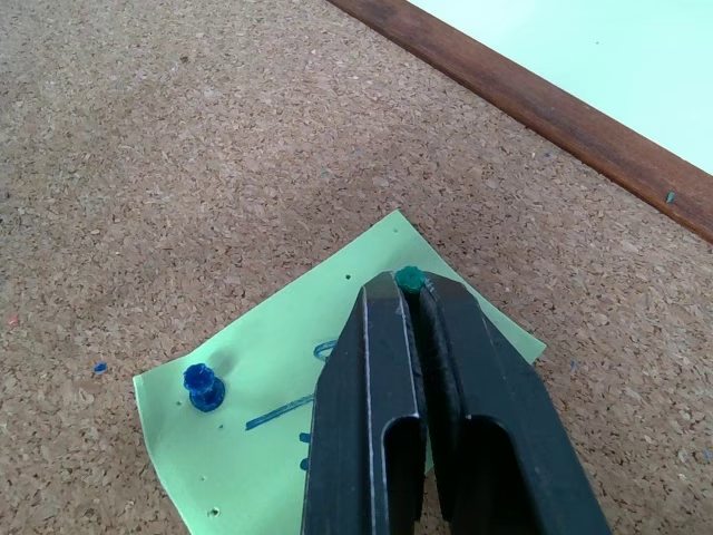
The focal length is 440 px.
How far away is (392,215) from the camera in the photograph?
118mm

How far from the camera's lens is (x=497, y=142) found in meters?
0.13

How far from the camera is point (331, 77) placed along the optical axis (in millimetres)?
145

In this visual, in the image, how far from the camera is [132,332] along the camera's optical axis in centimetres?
10.5

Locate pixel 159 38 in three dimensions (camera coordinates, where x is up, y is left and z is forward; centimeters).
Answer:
(8.3, 6.9, 15.8)

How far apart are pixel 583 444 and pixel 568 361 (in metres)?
0.02

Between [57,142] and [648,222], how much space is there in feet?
0.57

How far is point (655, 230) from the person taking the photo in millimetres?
114

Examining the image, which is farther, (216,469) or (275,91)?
(275,91)

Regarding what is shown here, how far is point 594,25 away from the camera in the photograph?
0.501 feet

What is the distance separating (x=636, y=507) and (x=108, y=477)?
0.11 m

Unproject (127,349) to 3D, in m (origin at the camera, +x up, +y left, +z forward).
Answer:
(-0.020, 0.053, 0.104)

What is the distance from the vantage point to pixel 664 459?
89 millimetres

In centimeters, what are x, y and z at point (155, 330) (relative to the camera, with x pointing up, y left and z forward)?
(-1.5, 4.7, 10.6)

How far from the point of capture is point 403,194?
122 mm

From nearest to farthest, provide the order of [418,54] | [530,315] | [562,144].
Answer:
1. [530,315]
2. [562,144]
3. [418,54]

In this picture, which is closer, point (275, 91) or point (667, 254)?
point (667, 254)

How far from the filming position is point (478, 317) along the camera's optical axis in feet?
0.25

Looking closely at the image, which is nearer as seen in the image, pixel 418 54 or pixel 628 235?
pixel 628 235

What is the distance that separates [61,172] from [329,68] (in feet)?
0.29

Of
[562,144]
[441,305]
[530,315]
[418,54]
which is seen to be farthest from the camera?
[418,54]

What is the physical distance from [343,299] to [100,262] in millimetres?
65

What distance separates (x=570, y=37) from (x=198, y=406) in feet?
0.54
